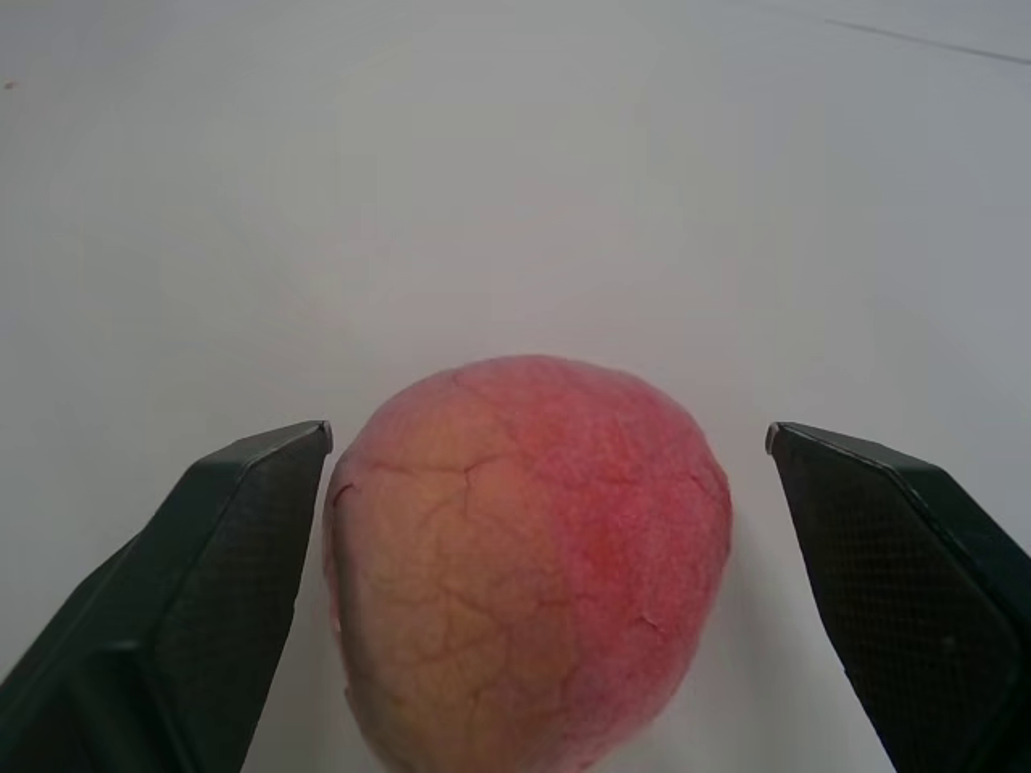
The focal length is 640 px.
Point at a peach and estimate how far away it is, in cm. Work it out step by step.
Pixel: (527, 511)
Edge pixels: (326, 564), (722, 564)
Size in the image = 722 - 326 = 396 px
True size ≈ 5.0 cm
Distance = focal length · true size / size in the image = 640 · 5.0 / 396 = 8.1 cm
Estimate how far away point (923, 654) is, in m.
0.07
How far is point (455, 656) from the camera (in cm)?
6.9
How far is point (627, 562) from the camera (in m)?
0.07
